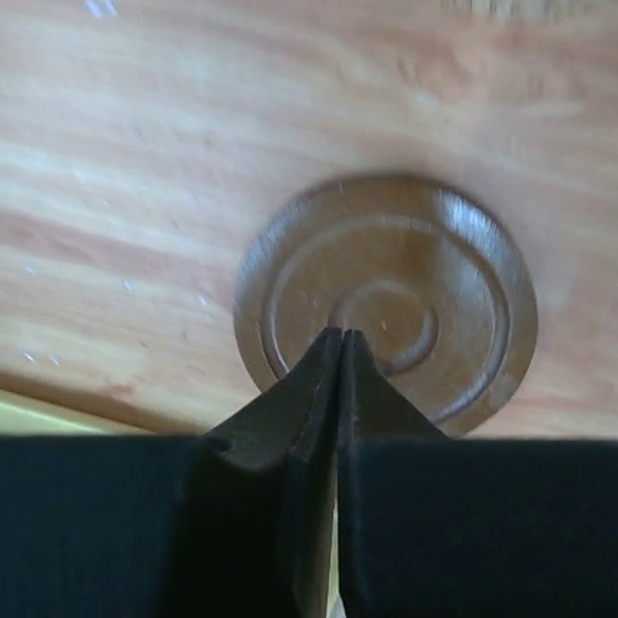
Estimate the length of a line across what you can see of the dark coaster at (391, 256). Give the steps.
True span ≈ 11.0 cm
Edges: (243, 260), (535, 329)
Span in pixels = √((535 − 243)² + (329 − 260)²) = 300 px
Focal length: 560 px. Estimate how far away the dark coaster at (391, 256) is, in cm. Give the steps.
Distance = focal length × true span ÷ span in pixels = 560 × 11.0 ÷ 300 = 20.5 cm
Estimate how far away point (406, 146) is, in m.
0.187
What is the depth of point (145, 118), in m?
0.190
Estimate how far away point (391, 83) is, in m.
0.180
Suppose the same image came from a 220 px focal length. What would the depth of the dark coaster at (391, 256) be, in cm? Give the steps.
Distance = focal length × true span ÷ span in pixels = 220 × 11.0 ÷ 300 = 8.1 cm
